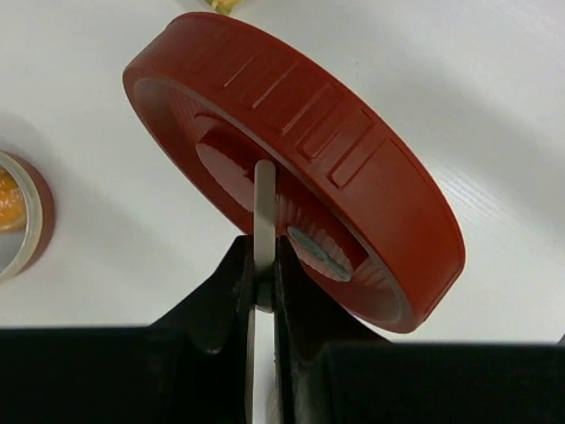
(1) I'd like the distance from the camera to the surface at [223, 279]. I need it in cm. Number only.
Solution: 10.4
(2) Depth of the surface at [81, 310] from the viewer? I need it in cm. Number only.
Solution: 40.7
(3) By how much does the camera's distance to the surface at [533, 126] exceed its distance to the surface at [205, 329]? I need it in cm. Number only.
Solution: 35.8
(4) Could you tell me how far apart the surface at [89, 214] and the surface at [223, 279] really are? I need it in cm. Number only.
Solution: 33.9
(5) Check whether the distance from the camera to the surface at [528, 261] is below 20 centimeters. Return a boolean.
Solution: False
